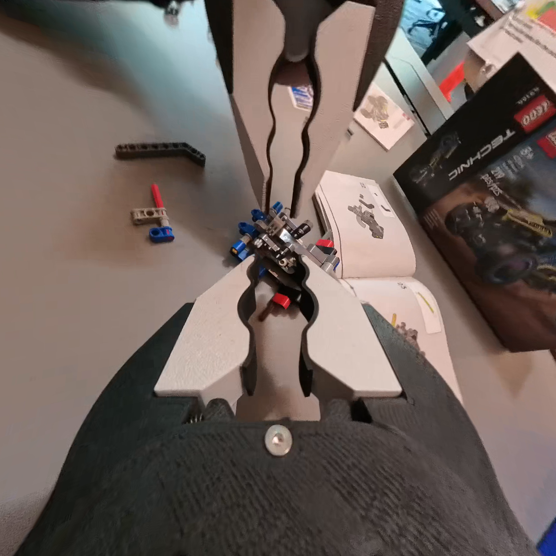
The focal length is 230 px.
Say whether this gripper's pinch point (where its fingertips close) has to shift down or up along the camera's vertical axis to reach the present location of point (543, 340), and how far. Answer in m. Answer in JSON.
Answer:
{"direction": "down", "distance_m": 0.078}

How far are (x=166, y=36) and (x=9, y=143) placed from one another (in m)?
0.21

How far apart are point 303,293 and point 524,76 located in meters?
0.28

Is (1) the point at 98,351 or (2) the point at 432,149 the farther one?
(2) the point at 432,149

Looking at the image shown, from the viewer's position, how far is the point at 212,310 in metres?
0.09

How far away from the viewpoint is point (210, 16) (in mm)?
108

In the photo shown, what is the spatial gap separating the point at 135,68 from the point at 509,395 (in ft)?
1.63

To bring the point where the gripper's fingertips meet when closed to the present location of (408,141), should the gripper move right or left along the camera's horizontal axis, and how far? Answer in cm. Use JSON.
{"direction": "right", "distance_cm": 21.3}

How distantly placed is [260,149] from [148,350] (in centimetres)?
11.6

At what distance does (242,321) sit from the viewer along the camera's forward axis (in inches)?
3.36

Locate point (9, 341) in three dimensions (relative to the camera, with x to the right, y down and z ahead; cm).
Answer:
(-13.8, 3.3, 12.0)

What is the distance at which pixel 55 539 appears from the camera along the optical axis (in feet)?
0.13

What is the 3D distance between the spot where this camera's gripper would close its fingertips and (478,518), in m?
0.13

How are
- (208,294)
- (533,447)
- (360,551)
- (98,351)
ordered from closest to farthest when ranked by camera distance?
(360,551) < (208,294) < (98,351) < (533,447)

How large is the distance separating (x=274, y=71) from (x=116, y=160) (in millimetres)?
137

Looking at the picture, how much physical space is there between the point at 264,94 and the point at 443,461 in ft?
0.52

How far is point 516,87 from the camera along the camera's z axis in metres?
0.20

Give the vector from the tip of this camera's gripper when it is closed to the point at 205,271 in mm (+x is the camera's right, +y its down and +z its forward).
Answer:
(-54, 9, 20)

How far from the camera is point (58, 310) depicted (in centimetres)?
13.2

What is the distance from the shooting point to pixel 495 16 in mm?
1248

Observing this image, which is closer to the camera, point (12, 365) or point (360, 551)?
point (360, 551)

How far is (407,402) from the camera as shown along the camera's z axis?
60mm

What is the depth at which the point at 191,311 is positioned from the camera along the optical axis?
0.293 ft

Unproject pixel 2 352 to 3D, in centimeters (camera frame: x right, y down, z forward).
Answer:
(-13.8, 3.8, 11.7)

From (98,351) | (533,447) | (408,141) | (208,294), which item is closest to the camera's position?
(208,294)

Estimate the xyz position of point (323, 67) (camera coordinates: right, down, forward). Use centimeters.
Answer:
(2.2, -10.5, 11.6)

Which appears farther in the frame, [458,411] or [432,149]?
[432,149]
